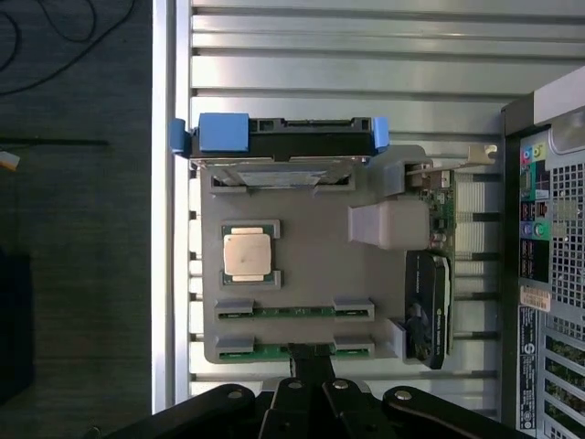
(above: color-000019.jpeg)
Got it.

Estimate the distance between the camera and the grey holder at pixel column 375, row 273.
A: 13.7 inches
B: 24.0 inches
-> A: 13.7 inches
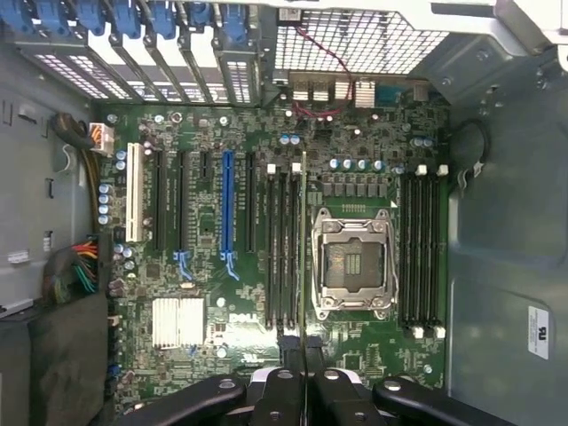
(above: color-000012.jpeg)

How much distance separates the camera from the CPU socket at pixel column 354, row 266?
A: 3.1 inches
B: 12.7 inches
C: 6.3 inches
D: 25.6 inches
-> B: 12.7 inches
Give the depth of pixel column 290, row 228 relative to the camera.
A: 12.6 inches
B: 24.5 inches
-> A: 12.6 inches
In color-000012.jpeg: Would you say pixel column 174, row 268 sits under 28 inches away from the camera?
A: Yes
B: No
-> A: Yes
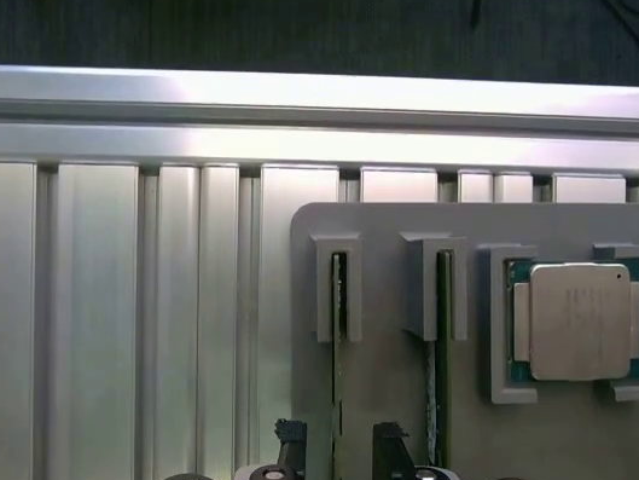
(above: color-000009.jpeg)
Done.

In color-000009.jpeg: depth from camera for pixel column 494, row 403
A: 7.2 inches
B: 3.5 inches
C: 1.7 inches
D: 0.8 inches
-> A: 7.2 inches
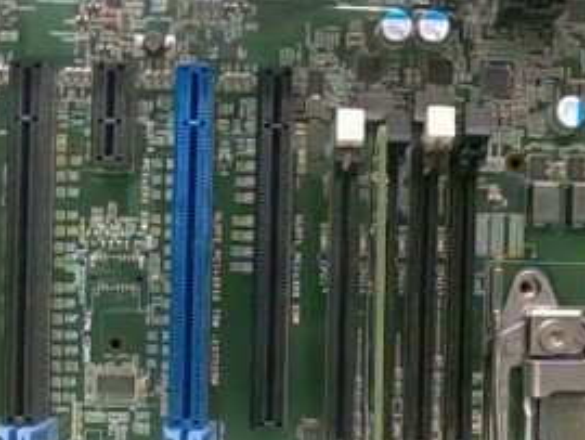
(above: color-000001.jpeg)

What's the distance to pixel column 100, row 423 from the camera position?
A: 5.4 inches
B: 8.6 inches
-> B: 8.6 inches
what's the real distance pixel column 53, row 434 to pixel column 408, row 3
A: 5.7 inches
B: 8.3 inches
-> A: 5.7 inches
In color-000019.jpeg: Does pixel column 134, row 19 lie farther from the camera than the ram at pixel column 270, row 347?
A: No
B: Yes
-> B: Yes
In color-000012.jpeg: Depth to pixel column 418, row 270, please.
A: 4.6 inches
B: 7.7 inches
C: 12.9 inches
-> C: 12.9 inches
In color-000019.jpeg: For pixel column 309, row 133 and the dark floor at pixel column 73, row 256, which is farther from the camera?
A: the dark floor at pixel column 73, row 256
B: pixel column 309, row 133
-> A: the dark floor at pixel column 73, row 256
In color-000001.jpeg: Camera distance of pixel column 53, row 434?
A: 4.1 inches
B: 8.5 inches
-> B: 8.5 inches
